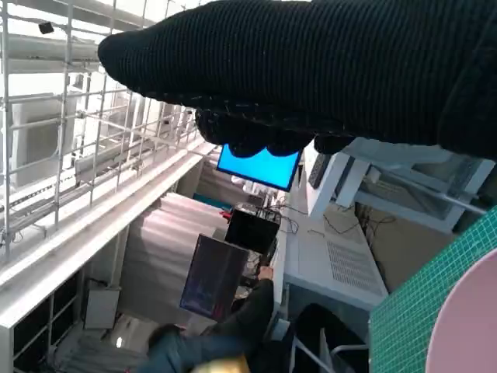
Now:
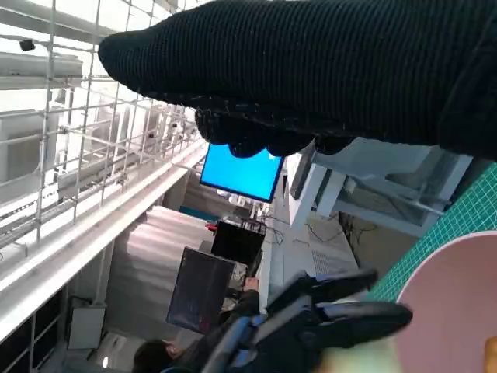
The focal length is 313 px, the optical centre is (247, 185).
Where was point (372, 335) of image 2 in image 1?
moved
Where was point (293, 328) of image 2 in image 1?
moved
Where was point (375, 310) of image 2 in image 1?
moved
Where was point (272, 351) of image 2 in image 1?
moved
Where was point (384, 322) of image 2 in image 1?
moved
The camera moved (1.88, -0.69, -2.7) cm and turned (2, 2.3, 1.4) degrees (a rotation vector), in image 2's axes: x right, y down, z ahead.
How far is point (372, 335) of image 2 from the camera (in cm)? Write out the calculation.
Match in image 1: it moved, so can't triangulate
Estimated depth ~ 16.6 cm
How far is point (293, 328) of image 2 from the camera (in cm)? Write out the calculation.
Match in image 1: it moved, so can't triangulate
Estimated depth ~ 17.5 cm
